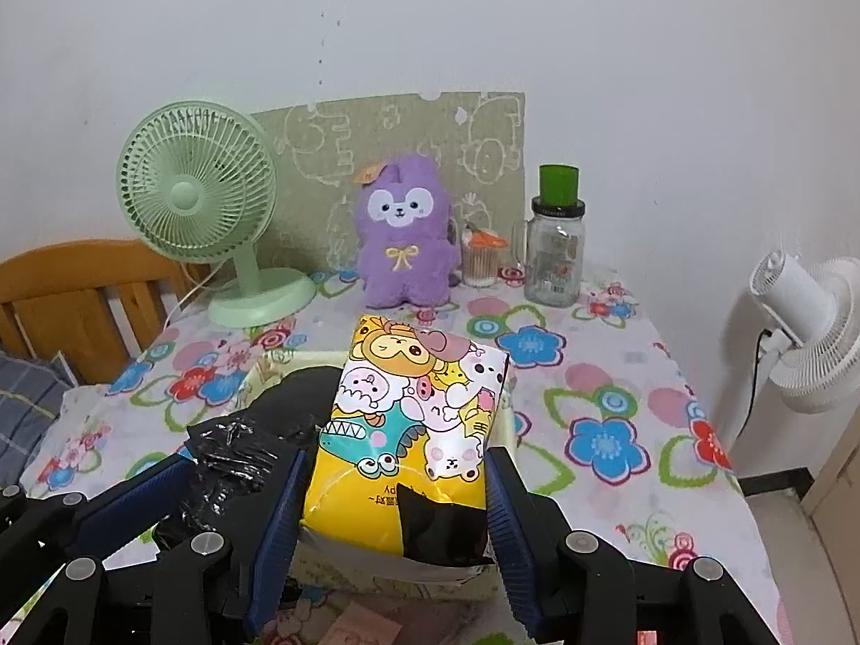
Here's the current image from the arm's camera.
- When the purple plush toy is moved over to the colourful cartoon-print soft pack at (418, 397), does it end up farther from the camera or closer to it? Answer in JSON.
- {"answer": "closer"}
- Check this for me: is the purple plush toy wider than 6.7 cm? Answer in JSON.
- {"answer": true}
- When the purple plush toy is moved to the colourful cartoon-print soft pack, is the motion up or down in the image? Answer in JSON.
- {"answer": "down"}
